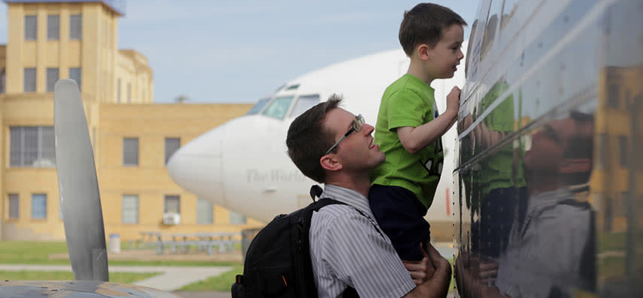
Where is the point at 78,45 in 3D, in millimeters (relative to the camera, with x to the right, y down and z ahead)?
(-15175, -6447, 53467)

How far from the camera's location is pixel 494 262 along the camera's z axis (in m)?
2.24

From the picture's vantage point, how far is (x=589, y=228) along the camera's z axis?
1.39m

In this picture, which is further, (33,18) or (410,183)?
(33,18)

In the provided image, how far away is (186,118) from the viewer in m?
49.8

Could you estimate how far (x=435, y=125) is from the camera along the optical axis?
2.81 meters

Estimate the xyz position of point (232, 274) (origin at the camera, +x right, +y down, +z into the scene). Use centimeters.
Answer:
(-204, 285, 1963)

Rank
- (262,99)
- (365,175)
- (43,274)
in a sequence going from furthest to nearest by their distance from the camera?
1. (43,274)
2. (262,99)
3. (365,175)

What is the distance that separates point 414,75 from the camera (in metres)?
3.07

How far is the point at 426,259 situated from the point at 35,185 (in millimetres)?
49454

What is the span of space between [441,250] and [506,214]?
3.12m

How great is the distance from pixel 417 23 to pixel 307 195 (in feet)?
33.5

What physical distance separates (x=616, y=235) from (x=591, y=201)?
0.11 m

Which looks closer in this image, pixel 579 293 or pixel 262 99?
pixel 579 293

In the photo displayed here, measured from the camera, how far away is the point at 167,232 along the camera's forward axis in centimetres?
4964

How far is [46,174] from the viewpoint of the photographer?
161 feet

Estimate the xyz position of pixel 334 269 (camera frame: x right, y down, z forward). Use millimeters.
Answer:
(38, 345, 2472)

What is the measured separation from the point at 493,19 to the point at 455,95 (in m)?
0.51

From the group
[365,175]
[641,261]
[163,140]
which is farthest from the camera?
[163,140]

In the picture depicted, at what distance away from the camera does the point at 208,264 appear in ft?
79.3

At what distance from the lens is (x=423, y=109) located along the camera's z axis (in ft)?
9.82

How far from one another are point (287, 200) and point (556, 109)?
1160 centimetres

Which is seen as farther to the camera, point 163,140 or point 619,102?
point 163,140
